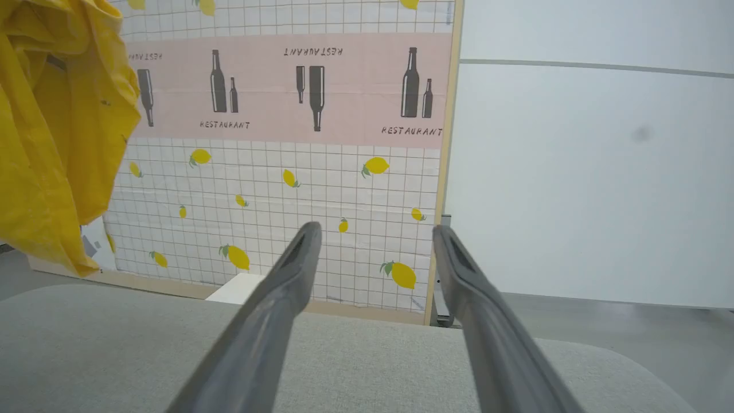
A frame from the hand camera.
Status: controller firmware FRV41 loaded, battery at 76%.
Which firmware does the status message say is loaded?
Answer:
The loaded firmware is FRV41.
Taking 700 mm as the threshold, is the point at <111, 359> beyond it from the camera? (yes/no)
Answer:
no
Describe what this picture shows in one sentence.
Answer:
Two dark gripper fingers reach over an empty grey surface, with a panel patterned with lemons and bottles, a plain white panel and some hanging yellow material behind it.
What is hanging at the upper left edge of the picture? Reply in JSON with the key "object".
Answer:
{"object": "yellow cloth or plastic-like material"}
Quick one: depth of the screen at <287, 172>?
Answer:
892 mm
